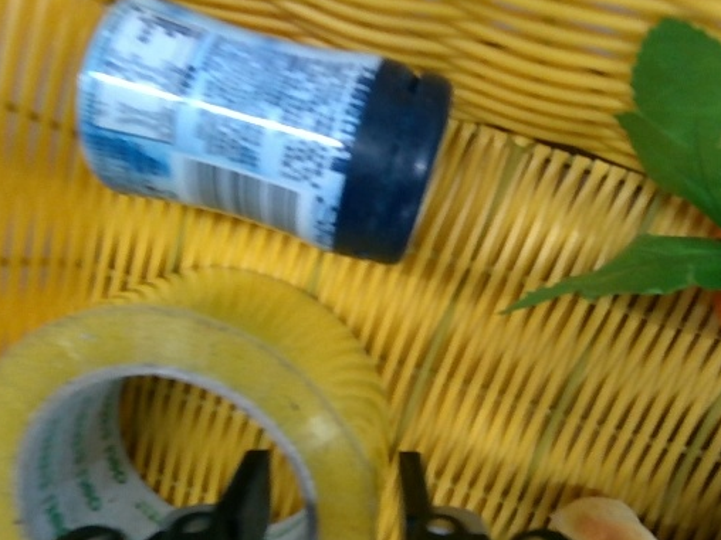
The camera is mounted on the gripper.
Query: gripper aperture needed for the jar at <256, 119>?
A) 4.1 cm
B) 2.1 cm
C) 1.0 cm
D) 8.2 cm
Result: A
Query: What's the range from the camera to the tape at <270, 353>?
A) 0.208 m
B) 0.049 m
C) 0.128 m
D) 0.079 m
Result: C
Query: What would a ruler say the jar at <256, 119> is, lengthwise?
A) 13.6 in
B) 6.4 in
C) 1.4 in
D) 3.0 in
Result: D
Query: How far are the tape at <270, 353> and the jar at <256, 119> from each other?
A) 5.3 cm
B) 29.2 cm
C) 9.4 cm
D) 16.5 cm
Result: A
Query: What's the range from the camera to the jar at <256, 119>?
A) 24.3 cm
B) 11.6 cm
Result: B
